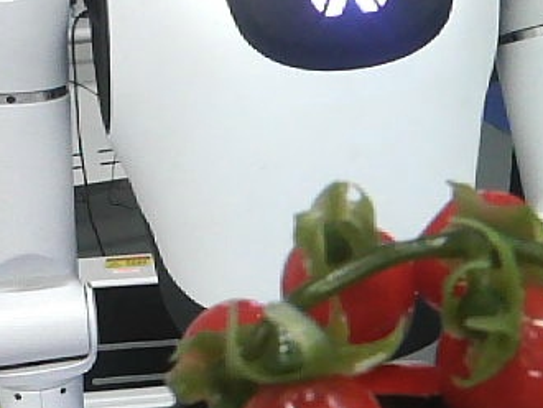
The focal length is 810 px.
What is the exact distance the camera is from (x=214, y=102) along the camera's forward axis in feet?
1.824

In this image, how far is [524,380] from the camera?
3.61 inches

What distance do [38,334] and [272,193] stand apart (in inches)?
9.33

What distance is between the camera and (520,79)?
2.316 feet

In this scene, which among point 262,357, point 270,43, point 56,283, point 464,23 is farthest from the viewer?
point 56,283

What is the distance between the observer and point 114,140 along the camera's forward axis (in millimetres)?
626

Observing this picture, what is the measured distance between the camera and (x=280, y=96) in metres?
0.552

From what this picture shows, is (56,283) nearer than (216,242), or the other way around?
(216,242)

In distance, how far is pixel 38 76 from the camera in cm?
60.6

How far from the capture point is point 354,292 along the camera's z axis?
0.320ft

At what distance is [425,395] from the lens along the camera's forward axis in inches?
3.88

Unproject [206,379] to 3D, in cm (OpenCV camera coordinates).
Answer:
(-0.8, 2.1, 9.5)

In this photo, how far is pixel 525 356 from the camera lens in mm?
92

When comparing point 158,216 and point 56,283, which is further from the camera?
point 56,283

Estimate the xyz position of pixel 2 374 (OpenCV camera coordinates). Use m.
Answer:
(-0.219, 0.140, 0.673)

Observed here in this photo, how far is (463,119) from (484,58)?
5.0cm

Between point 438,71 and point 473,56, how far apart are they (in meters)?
0.039

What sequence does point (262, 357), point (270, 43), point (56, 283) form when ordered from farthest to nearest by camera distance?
1. point (56, 283)
2. point (270, 43)
3. point (262, 357)

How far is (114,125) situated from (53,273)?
0.146 metres

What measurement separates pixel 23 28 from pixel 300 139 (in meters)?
0.207

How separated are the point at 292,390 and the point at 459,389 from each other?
22 millimetres

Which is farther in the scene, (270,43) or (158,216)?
(158,216)

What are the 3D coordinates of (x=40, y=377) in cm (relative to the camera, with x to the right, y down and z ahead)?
(-19.3, 14.6, 68.6)
